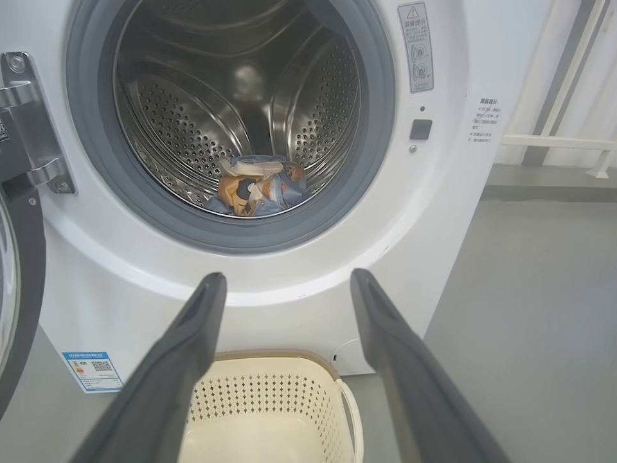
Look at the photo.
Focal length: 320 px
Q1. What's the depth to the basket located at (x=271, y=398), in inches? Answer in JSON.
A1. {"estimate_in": 19.3}

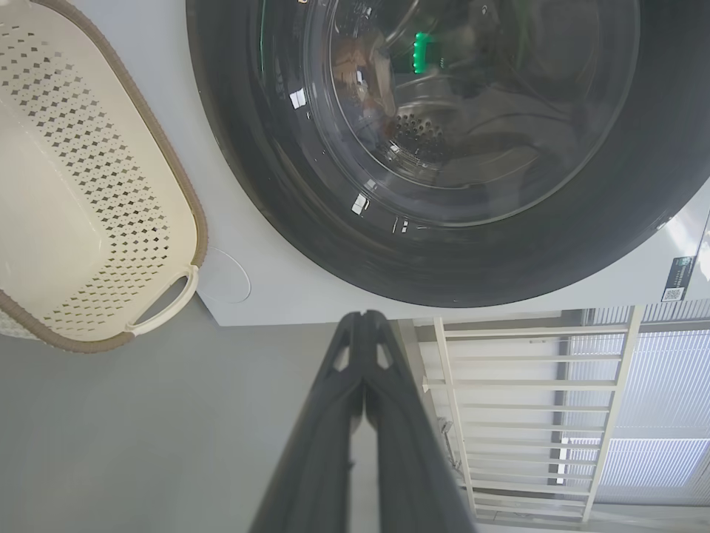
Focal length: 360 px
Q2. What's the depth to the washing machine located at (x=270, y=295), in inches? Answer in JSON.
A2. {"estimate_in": 20.8}

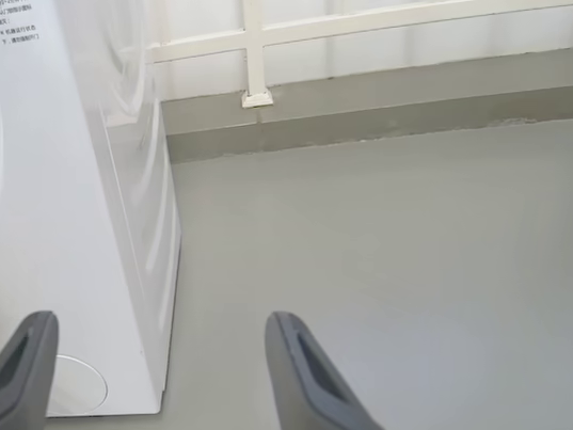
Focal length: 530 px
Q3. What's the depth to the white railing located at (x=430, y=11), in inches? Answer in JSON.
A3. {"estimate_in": 45.2}

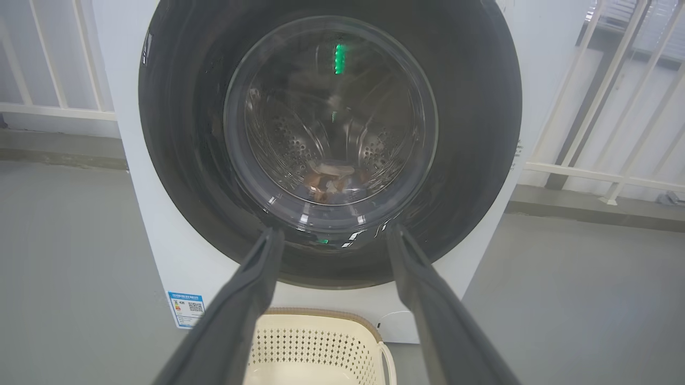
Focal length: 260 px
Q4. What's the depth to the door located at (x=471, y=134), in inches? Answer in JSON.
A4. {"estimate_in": 12.9}

